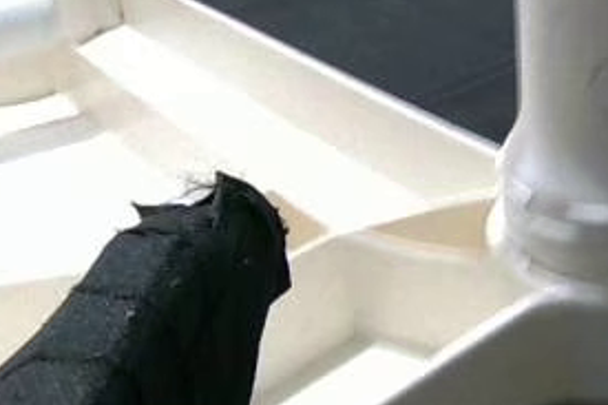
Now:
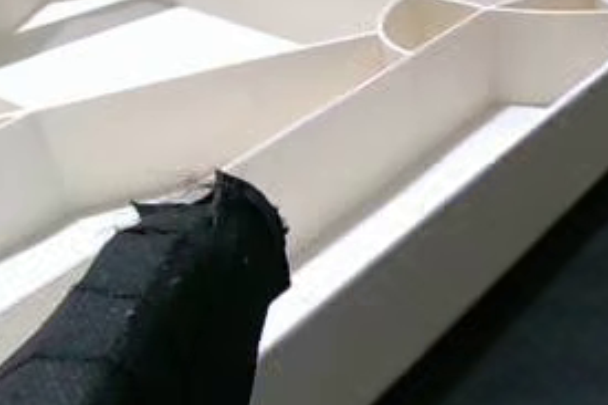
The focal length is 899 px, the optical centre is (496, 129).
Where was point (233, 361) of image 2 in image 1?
on the gripper
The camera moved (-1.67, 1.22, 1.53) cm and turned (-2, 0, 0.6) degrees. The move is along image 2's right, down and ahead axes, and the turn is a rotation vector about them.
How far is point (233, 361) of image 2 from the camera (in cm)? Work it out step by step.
Match in image 1: it moves with the camera, so can't triangulate
Estimated depth: about 8.5 cm
